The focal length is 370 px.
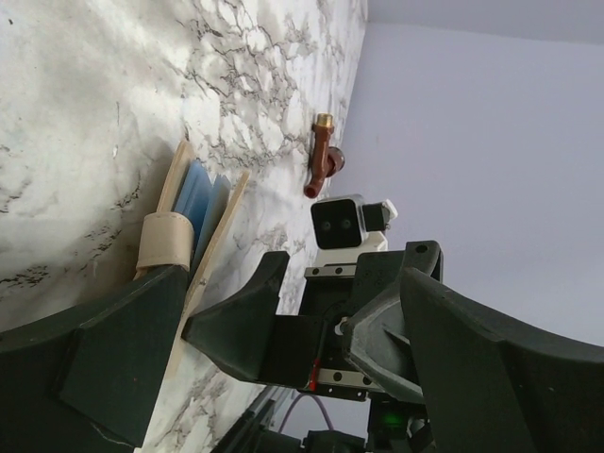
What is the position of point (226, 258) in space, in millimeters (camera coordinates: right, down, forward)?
(-59, 20, 276)

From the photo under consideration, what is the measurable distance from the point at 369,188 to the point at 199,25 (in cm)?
61.9

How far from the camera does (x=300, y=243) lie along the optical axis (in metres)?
0.555

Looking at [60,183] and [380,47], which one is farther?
[380,47]

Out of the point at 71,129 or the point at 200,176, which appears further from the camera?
the point at 200,176

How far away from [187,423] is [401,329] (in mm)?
178

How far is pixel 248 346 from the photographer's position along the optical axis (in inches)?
9.46

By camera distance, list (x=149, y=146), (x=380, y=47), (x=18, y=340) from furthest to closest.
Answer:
1. (x=380, y=47)
2. (x=149, y=146)
3. (x=18, y=340)

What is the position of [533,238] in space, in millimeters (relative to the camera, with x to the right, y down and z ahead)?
(441, 14, 705)

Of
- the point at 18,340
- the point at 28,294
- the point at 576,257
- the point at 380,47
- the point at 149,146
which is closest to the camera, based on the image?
the point at 18,340

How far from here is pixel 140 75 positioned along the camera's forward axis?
0.480ft

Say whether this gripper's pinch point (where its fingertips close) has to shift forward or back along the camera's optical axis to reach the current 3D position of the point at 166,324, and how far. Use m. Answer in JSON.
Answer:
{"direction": "back", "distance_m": 0.021}

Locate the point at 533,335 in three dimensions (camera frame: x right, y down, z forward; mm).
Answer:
(49, 22, 78)

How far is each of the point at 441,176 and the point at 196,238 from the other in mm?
667

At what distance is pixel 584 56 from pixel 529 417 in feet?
2.969

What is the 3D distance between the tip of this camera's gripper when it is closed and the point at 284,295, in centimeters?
37.6

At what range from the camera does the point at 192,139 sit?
19.5 centimetres

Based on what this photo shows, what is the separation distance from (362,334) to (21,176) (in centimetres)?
13.5

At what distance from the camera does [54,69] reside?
0.110m

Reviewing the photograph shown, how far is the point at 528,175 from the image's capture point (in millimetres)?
715

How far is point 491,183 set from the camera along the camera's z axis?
2.389 feet

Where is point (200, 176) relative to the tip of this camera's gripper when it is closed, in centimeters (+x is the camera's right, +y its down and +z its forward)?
(-4.4, -4.6, 3.1)

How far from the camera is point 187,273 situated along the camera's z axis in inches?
6.32

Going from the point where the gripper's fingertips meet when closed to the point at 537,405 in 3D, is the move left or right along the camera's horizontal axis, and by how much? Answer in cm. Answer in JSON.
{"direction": "right", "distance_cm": 4.5}

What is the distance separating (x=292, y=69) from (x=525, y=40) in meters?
0.651

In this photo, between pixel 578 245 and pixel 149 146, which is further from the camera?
pixel 578 245

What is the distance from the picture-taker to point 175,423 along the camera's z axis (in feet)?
0.814
